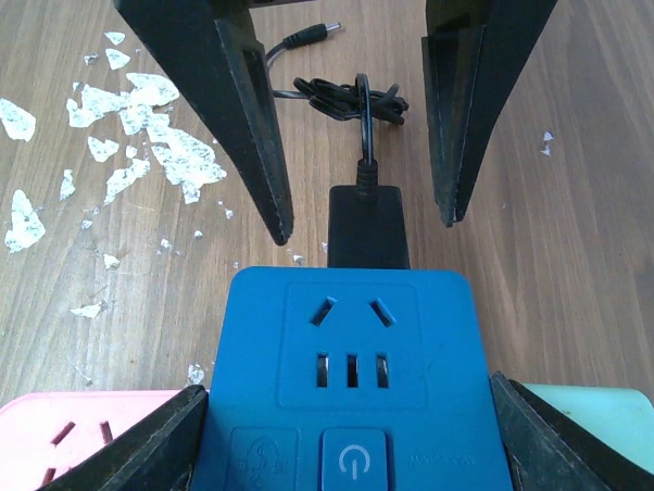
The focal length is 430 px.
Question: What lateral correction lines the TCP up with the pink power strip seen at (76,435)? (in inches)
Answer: 3.5 inches left or so.

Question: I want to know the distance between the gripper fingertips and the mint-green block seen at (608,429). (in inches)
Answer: About 2.4 inches.

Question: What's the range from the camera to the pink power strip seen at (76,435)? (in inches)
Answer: The depth is 5.4 inches.

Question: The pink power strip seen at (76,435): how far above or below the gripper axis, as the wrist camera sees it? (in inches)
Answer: Just 1.6 inches down.

